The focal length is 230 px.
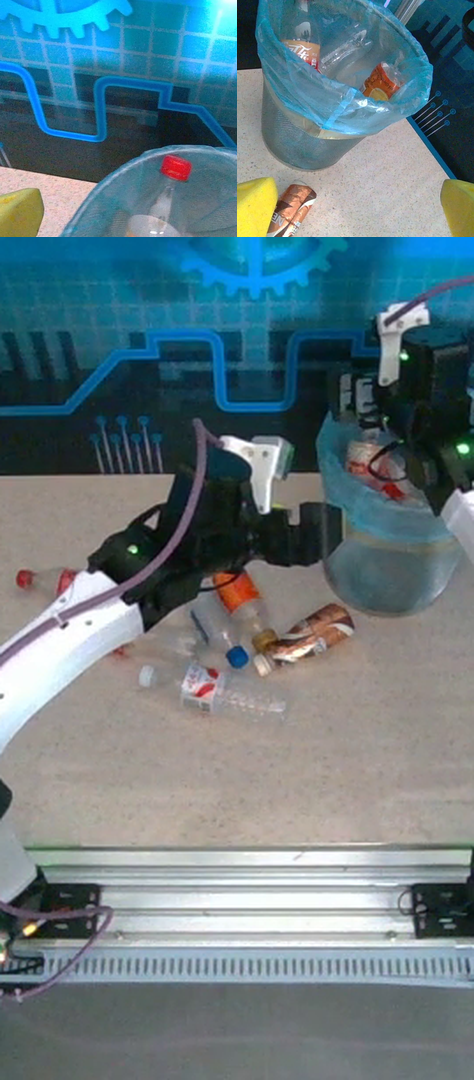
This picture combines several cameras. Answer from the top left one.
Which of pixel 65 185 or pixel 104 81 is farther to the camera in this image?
pixel 65 185

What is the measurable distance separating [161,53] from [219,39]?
0.072 metres

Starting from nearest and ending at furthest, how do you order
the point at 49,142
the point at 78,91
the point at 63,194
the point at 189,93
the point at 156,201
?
the point at 156,201 → the point at 189,93 → the point at 78,91 → the point at 49,142 → the point at 63,194

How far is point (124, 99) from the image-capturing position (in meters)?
0.362

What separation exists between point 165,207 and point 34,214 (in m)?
0.178

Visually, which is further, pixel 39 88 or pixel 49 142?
pixel 49 142

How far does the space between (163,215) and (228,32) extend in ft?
0.722

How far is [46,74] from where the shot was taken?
364 mm

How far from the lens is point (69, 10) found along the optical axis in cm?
28.8

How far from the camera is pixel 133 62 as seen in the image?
0.314 meters

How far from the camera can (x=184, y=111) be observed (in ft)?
1.150

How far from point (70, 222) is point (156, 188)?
3.62 inches

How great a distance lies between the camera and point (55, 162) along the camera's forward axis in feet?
1.710

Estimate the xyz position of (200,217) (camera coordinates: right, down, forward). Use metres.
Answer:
(0.087, 0.106, 0.239)

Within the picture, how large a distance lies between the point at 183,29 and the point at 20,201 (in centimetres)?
25.6

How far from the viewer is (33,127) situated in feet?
1.497

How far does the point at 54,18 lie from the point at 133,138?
0.228m

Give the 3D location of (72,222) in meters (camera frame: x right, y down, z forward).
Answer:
(-0.038, 0.086, 0.198)

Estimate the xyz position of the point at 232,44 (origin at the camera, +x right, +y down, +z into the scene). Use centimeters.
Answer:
(13.8, -9.0, 26.6)

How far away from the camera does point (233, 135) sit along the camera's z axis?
1.179 feet

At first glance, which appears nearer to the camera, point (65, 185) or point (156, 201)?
point (156, 201)

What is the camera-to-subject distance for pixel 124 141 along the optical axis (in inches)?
16.80

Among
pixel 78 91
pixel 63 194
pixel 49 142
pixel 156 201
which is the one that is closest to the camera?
pixel 156 201
